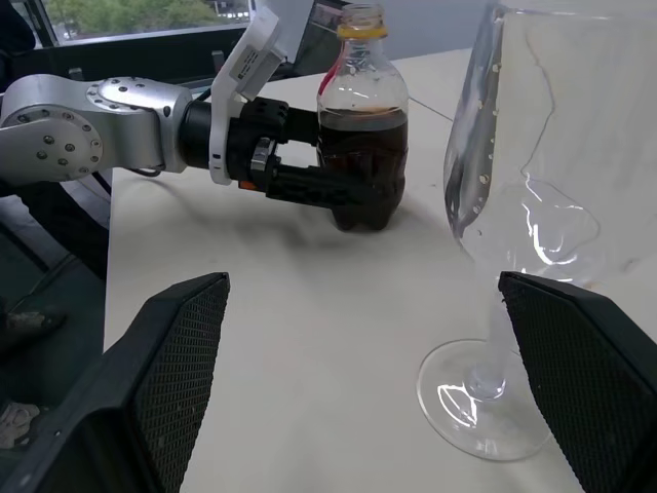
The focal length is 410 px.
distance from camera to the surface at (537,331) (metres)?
0.09 metres
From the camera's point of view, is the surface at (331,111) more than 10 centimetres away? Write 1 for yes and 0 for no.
1
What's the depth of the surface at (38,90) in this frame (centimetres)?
26 centimetres
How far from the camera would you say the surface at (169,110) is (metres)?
0.28 metres
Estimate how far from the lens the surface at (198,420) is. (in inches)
3 inches
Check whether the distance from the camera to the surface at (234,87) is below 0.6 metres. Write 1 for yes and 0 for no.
1
